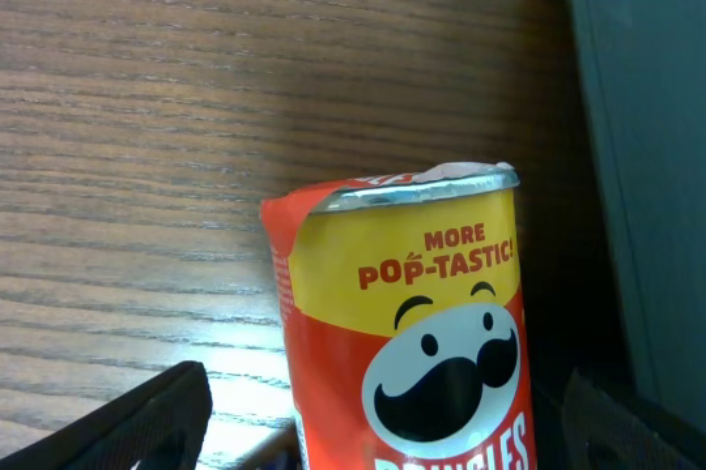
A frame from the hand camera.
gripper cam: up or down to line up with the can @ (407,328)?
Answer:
Up.
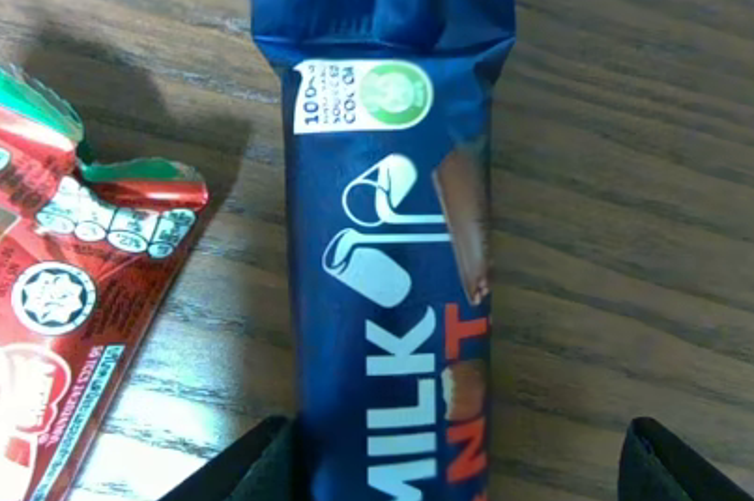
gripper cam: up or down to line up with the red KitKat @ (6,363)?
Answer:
Up.
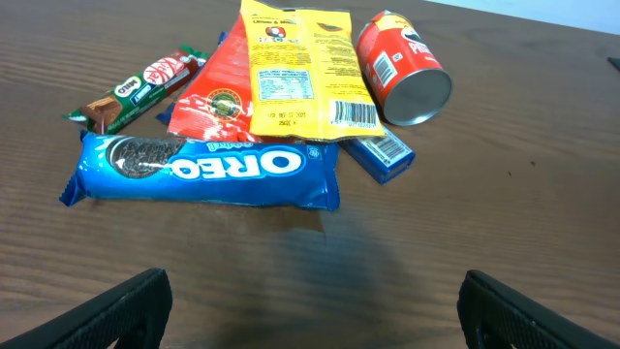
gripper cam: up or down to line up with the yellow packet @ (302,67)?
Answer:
Up.
